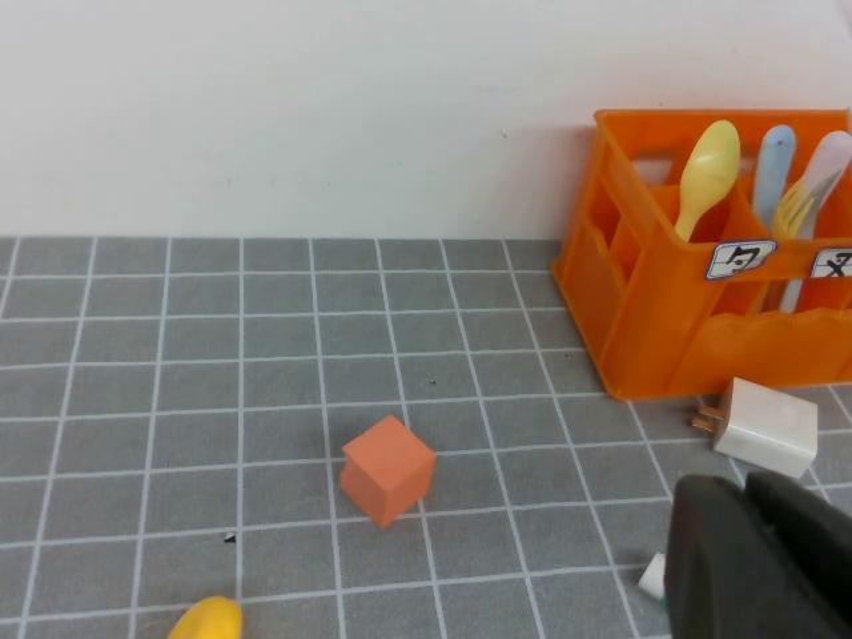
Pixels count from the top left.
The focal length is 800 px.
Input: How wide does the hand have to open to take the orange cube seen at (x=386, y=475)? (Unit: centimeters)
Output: Approximately 5.1 centimeters.
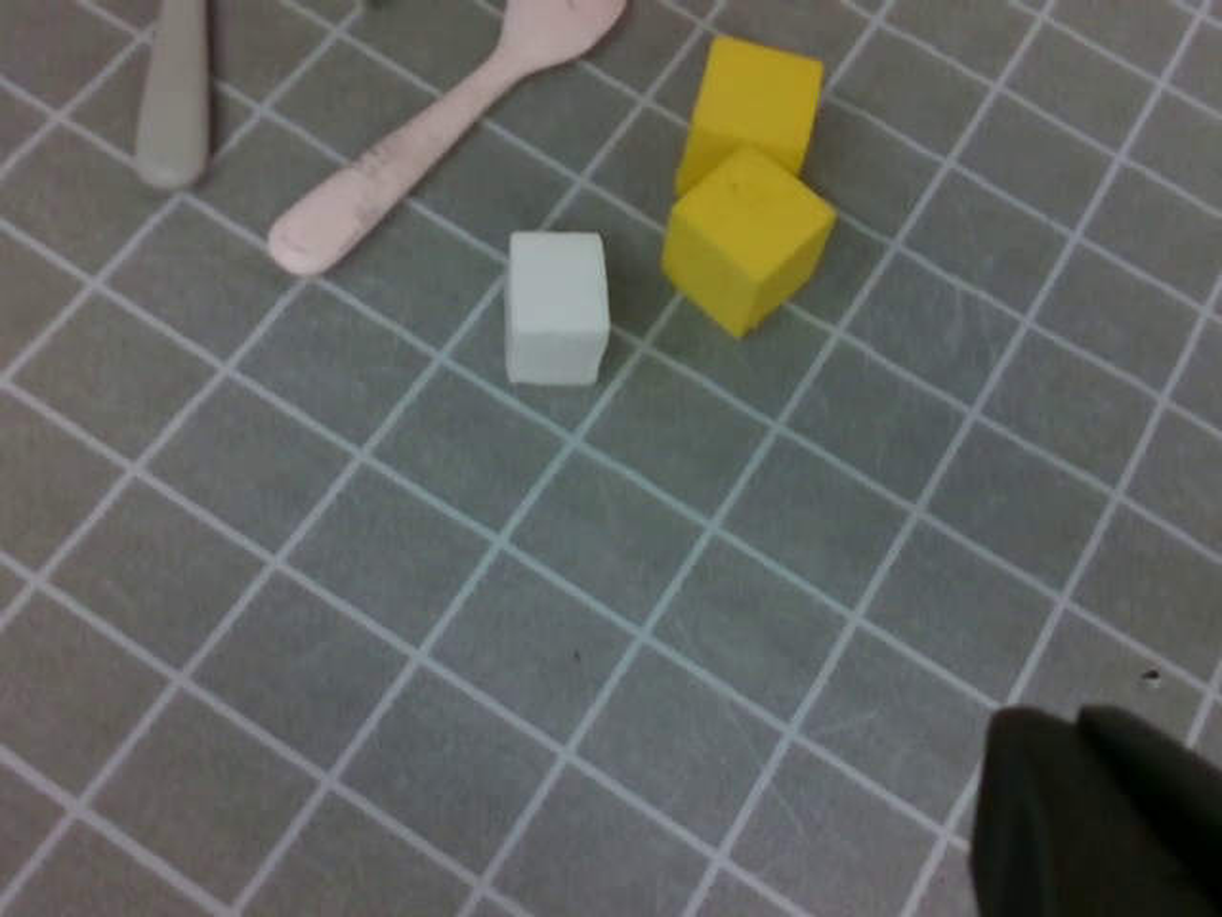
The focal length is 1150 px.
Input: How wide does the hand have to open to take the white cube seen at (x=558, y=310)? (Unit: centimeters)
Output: Approximately 2.8 centimeters.
